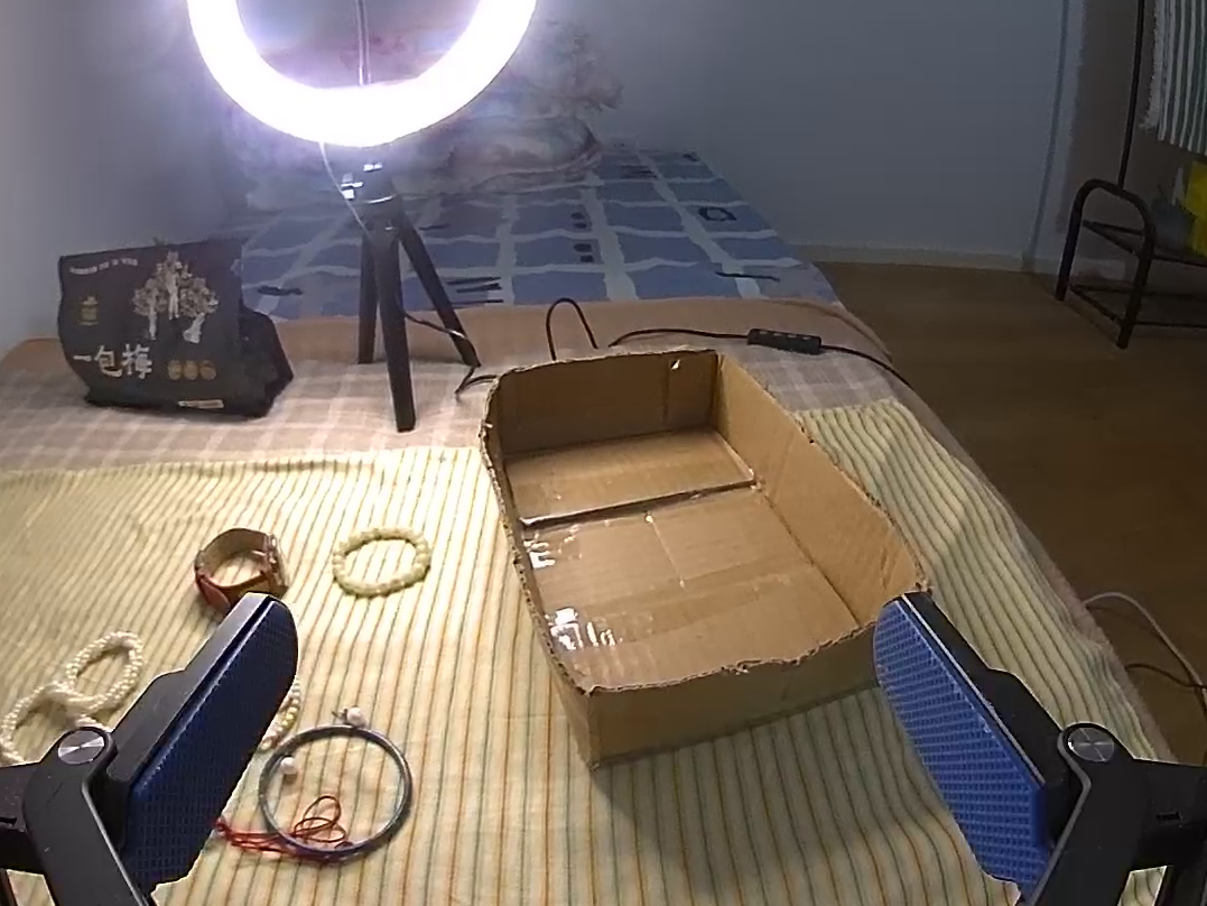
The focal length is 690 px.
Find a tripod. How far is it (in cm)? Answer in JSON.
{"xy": [372, 196], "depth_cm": 49.6}
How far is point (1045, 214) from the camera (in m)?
1.753
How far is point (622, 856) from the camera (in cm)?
23.2
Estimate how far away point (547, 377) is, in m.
0.457
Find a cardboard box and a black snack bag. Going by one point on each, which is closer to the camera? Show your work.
Cardboard box: pixel (708, 571), depth: about 36.7 cm
Black snack bag: pixel (154, 327), depth: about 51.0 cm
Comparison: 36.7 < 51.0
Answer: cardboard box
